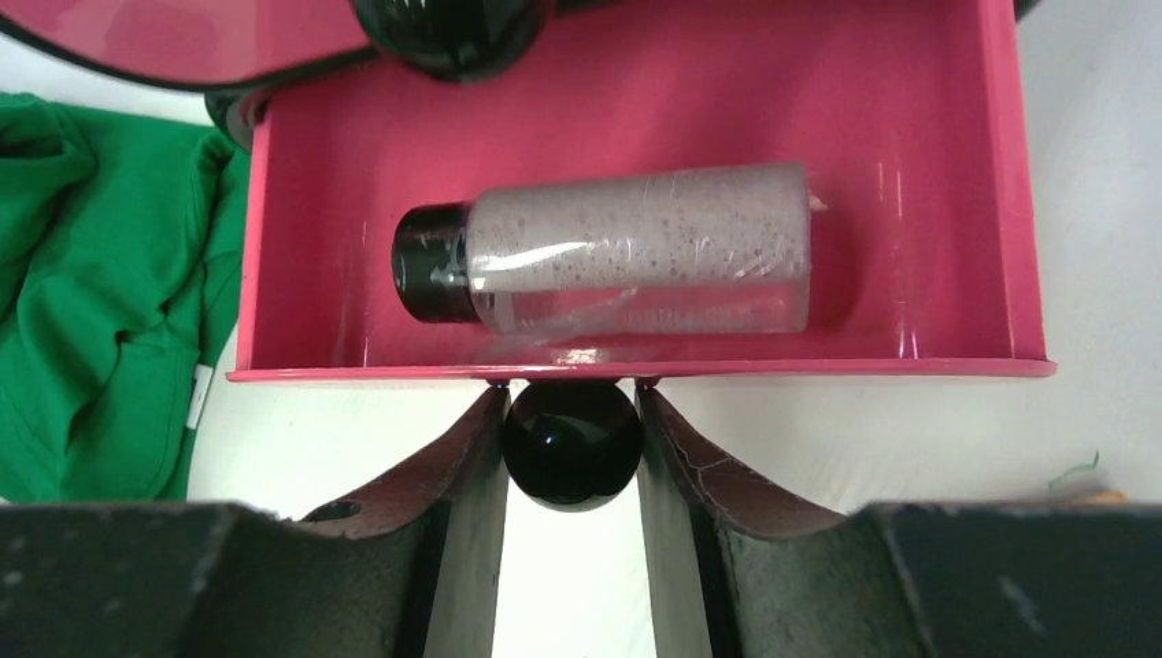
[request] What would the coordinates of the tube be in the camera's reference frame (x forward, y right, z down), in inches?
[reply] 4.4, 0.4, -0.6
